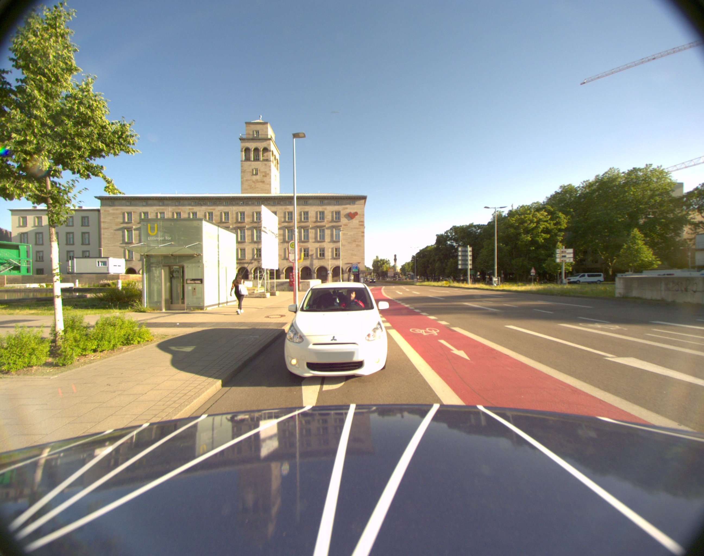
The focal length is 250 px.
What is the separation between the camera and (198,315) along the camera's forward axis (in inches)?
425

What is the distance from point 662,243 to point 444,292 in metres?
62.5

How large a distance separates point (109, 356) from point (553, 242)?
2786 inches

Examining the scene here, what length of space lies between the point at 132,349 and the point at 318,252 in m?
51.2

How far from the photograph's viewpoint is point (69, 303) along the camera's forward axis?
13489mm

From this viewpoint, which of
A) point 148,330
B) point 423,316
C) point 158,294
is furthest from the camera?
point 158,294

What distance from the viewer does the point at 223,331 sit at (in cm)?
754

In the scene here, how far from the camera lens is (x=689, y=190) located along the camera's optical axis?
52.7 metres

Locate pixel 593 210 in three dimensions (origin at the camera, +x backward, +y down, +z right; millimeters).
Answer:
(-56631, -16046, 54974)

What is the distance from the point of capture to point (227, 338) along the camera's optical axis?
660cm

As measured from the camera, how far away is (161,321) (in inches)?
360

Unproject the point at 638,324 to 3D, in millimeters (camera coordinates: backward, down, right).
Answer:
(-7541, 1329, 8708)

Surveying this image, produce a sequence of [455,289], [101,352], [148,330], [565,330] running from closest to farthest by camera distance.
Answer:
[101,352], [565,330], [148,330], [455,289]

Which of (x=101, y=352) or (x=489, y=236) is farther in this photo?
(x=489, y=236)

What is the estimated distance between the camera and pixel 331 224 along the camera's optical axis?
55856mm

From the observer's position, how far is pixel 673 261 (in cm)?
4828

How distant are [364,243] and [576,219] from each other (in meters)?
49.4

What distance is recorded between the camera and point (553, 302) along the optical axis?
532 inches

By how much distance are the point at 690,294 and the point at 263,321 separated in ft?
54.8

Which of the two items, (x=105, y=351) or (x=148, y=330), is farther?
(x=148, y=330)

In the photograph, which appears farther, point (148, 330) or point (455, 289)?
point (455, 289)

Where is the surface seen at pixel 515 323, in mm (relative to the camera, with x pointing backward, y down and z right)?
(-8313, 1422, 5451)

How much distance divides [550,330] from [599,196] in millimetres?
75789
